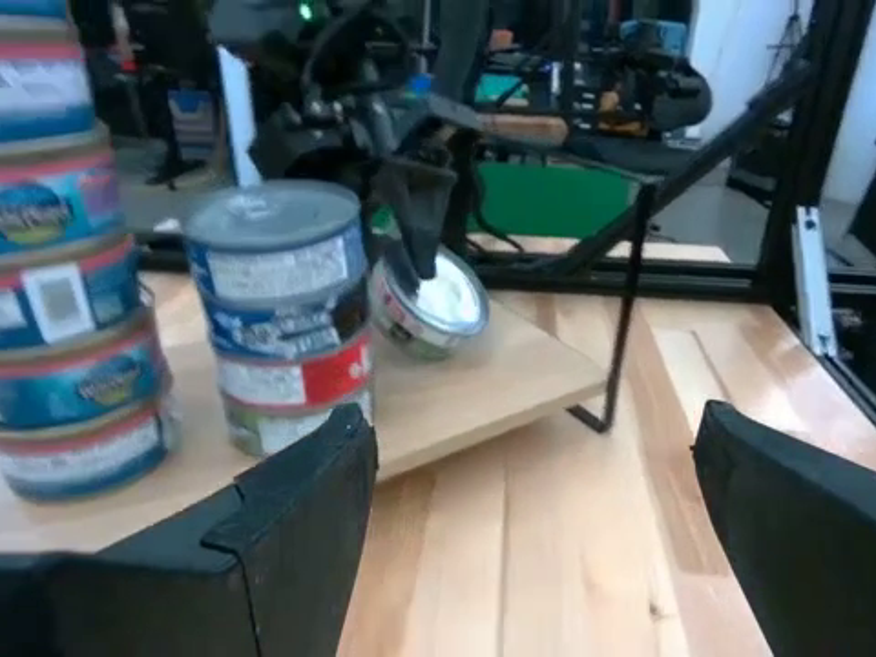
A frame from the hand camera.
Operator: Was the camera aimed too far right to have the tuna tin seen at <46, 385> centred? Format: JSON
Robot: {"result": "yes"}
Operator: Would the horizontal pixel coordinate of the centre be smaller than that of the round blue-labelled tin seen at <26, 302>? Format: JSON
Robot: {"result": "no"}
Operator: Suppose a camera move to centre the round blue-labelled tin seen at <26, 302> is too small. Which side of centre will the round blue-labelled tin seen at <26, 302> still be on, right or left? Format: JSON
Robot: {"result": "left"}
